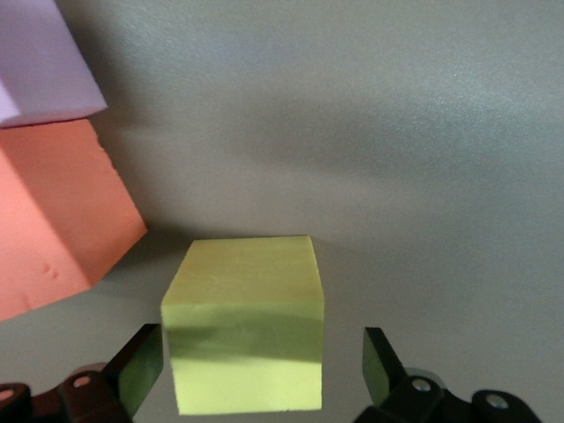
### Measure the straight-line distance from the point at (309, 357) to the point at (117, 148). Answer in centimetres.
13.3 cm

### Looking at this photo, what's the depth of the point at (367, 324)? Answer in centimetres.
20.9 cm

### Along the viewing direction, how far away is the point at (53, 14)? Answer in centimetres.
14.1 cm

